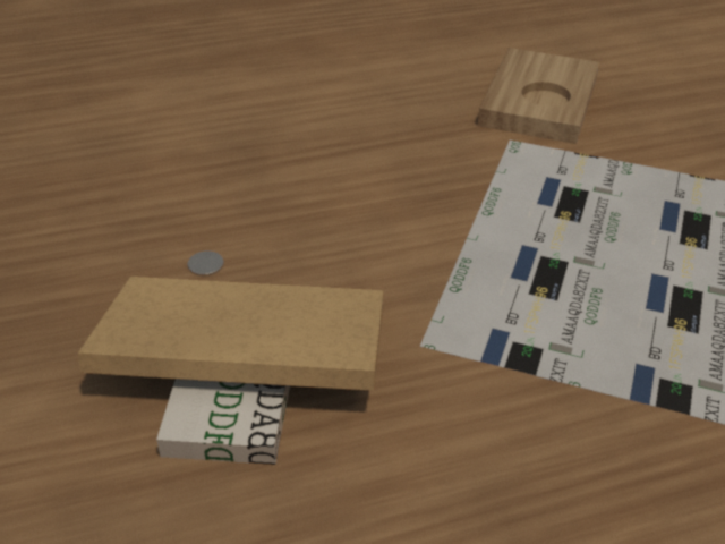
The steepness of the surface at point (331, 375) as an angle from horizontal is 75°.
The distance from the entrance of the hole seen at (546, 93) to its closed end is 0.7 cm.
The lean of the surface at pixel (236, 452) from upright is 0°.
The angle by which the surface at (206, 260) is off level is 0°.
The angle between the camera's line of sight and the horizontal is 41°.
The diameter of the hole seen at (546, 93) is 3.5 cm.
